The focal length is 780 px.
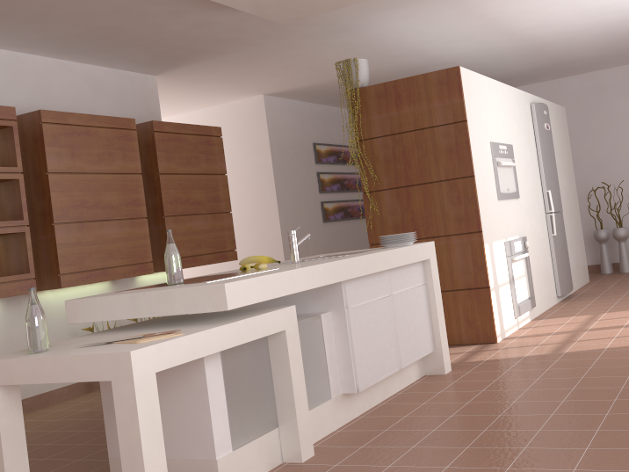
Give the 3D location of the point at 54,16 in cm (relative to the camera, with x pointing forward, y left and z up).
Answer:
(492, 162, 137)

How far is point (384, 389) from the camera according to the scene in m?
4.24

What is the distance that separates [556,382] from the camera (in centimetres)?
405

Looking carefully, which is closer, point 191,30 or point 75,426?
point 75,426

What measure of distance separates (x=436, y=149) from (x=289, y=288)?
2.69 meters

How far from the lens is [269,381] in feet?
10.9

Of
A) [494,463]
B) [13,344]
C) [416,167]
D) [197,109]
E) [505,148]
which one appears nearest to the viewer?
[494,463]

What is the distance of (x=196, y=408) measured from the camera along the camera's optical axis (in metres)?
3.00

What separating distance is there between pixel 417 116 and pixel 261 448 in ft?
10.4

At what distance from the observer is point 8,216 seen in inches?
202

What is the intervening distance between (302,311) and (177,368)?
1.01m

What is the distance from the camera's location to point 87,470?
3.67m

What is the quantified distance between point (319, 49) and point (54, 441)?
12.5ft

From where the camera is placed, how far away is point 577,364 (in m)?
4.42

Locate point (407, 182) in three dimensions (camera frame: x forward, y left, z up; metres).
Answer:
(5.76, -0.69, 0.40)

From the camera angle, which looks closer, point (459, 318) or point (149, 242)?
point (459, 318)

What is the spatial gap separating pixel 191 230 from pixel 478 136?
2.46m

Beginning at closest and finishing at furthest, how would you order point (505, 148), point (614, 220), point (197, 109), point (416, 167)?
1. point (416, 167)
2. point (505, 148)
3. point (197, 109)
4. point (614, 220)

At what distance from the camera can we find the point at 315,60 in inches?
276

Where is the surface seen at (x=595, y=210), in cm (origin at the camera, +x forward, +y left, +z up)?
(960, -352, 32)

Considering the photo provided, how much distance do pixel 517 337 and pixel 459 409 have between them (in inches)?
77.4

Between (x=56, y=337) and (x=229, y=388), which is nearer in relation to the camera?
(x=229, y=388)

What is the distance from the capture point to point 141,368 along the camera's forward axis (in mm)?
2539
